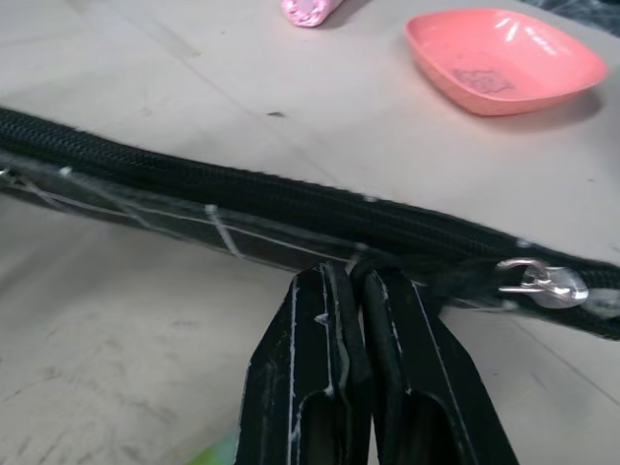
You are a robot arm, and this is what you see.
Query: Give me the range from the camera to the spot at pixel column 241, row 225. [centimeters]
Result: 9.6cm
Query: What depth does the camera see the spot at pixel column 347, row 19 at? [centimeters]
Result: 39.5cm
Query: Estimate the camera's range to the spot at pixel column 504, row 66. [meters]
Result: 0.332m
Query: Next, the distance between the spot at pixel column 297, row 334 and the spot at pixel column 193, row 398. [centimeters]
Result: 12.1cm
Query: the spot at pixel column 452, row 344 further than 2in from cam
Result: yes
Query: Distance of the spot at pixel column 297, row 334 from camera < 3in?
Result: yes
